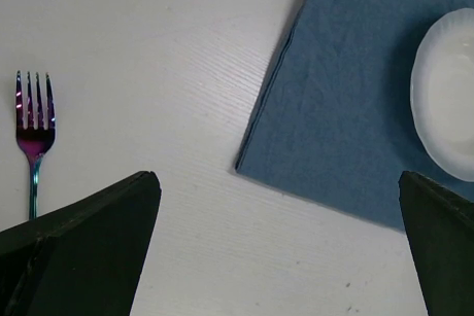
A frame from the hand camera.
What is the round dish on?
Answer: A blue cloth
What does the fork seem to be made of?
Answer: Shiny metal
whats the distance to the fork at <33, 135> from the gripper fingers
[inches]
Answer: About 10.2 inches.
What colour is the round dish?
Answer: White
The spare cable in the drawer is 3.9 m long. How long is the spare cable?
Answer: The spare cable is 3.9 m long.
